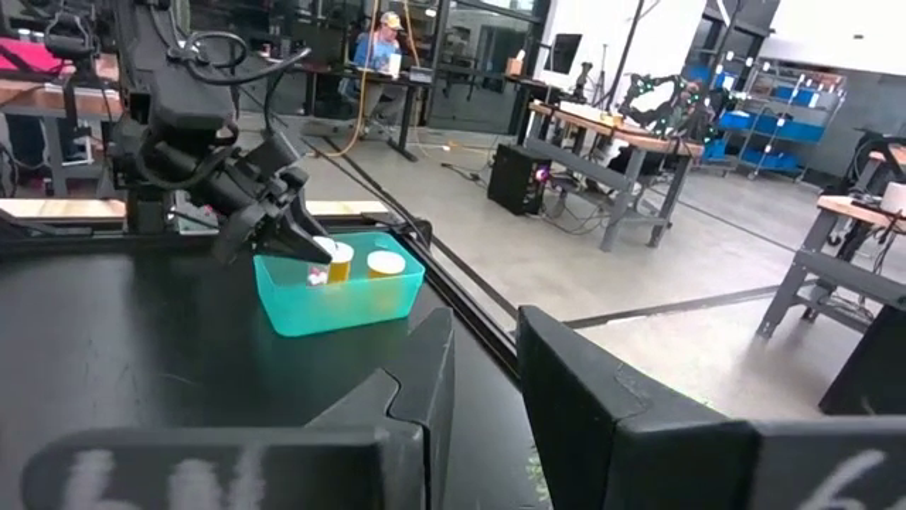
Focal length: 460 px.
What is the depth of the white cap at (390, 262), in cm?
55.9
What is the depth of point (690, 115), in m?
3.127
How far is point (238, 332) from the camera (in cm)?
49.6
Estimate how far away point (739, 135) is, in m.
5.910
